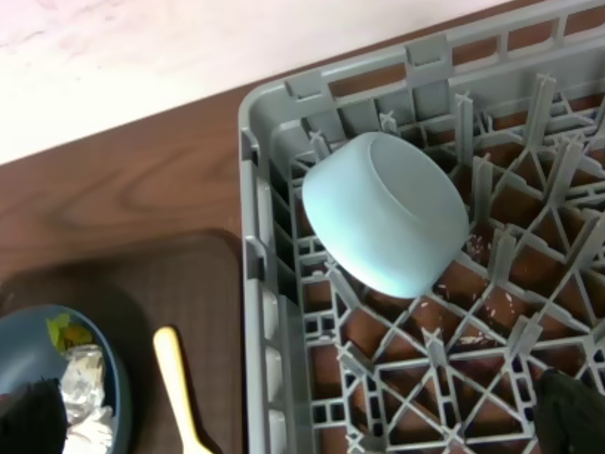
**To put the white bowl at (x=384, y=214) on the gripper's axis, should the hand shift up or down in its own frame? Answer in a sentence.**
In the gripper's own frame, pointing straight at the white bowl at (x=384, y=214) requires the gripper to move down.

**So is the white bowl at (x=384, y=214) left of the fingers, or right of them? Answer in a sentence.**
For alignment with the white bowl, the direction of travel is right.

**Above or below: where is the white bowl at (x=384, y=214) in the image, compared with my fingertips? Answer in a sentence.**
The white bowl at (x=384, y=214) appears above the fingertips in the image.

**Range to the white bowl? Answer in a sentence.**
In camera coordinates, the white bowl has a depth of 29.9cm.

